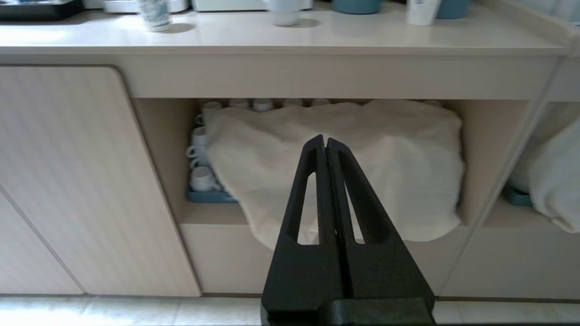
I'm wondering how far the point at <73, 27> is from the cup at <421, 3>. 0.732 m
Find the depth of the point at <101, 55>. 0.590 m
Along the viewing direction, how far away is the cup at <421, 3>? 0.633 m
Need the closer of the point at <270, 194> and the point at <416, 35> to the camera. The point at <416, 35>
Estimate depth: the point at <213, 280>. 1.062 m
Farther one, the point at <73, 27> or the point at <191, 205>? The point at <191, 205>
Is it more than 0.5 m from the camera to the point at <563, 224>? Yes
